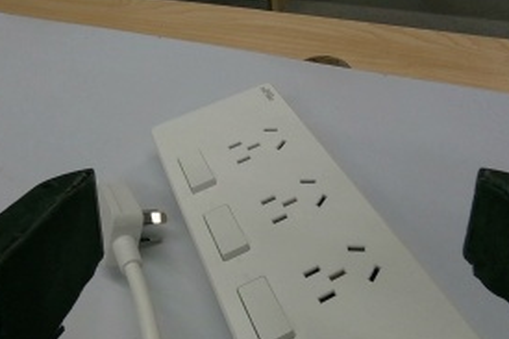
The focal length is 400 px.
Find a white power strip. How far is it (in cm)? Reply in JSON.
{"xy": [339, 312], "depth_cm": 16.4}
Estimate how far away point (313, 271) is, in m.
0.177
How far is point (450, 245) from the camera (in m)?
0.203
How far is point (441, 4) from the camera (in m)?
1.488
